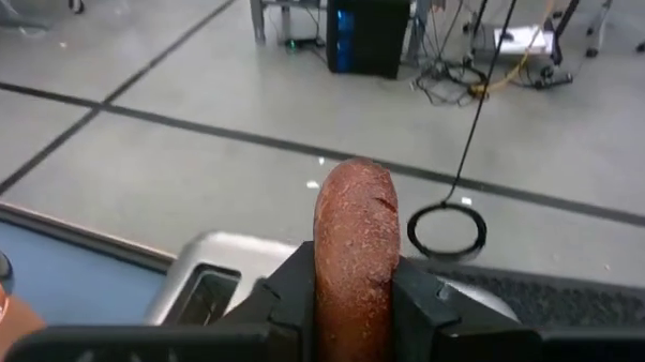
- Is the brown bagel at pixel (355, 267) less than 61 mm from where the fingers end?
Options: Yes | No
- Yes
